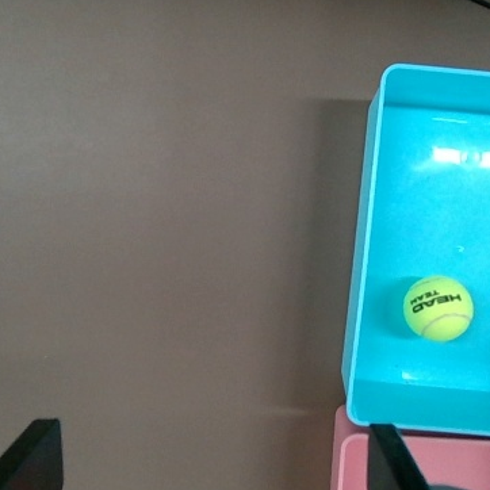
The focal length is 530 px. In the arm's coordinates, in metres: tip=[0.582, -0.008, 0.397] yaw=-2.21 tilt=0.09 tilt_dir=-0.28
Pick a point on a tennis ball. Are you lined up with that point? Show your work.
Tennis ball: pixel (437, 303)
Spot straight below the gripper: (252, 287)
Error right in the picture: about 0.179 m
Error up in the picture: about -0.013 m
Picture right, in the arm's axes = (cos(yaw), sin(yaw)) = (cos(-2.21), sin(-2.21)) = (-0.597, -0.803)
Picture up, in the arm's axes = (-sin(yaw), cos(yaw)) = (0.803, -0.597)
Move = error right * picture right + error up * picture up = 0.179 * (-0.597, -0.803) + (-0.013) * (0.803, -0.597) = (-0.117, -0.136) m
Goal = tip + move = (0.582, -0.008) + (-0.117, -0.136) = (0.465, -0.144) m
Distance to move = sqrt((-0.117)^2 + (-0.136)^2) = 0.179 m
Lined up (within 0.02 m)? 0.179 >= 0.02, so no
